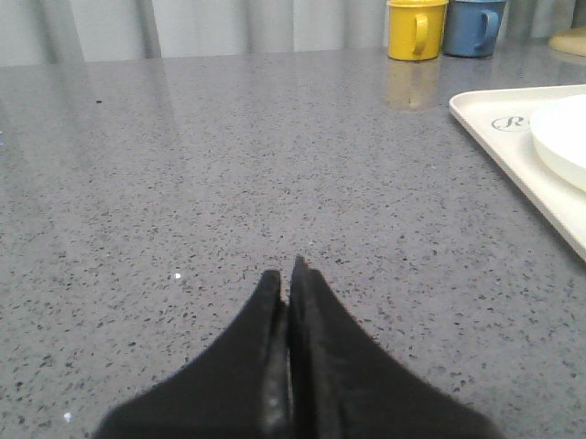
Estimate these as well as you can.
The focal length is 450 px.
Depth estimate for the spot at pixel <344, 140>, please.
0.365 metres.
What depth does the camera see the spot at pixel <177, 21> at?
0.651 metres.
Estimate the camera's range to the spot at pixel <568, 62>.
0.538 metres.
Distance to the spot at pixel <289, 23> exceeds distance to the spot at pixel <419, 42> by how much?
0.108 metres.
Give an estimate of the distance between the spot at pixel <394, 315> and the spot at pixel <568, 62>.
0.495 metres.
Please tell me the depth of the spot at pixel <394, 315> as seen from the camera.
0.193 metres.
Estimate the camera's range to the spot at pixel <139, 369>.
0.175 metres.
